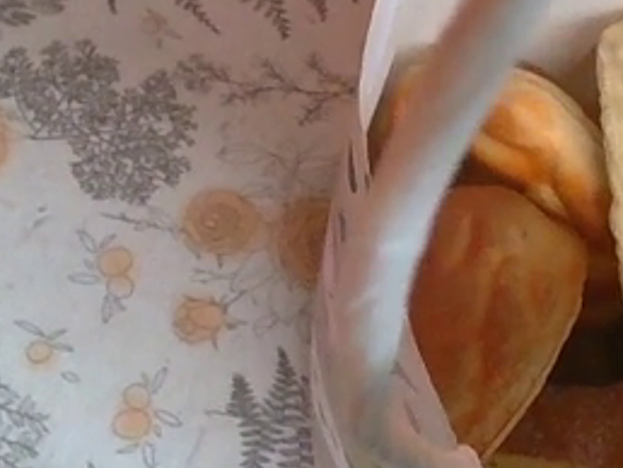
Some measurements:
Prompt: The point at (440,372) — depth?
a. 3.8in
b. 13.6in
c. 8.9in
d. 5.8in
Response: c.

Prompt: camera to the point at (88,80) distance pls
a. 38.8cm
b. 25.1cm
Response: a.

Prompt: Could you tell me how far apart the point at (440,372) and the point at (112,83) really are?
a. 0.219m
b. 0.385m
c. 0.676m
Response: a.

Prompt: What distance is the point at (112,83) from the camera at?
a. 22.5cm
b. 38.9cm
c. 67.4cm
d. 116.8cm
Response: b.

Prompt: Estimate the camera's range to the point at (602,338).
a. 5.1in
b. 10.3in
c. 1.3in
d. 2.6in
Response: b.

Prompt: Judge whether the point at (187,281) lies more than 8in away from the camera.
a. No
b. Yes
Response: b.

